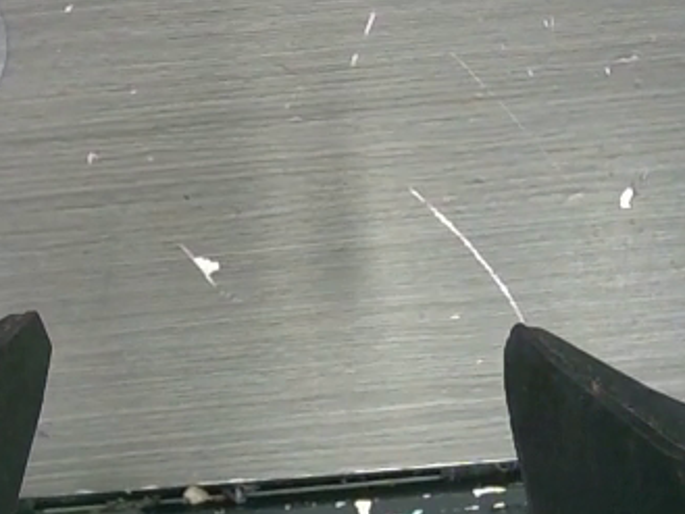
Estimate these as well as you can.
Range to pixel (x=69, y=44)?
About 34.6 centimeters
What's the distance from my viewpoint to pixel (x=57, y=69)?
About 34.7 centimeters
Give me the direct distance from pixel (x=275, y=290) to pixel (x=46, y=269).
About 10.2 centimeters
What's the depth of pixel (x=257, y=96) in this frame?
About 35.5 centimeters
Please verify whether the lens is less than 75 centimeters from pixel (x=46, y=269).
Yes
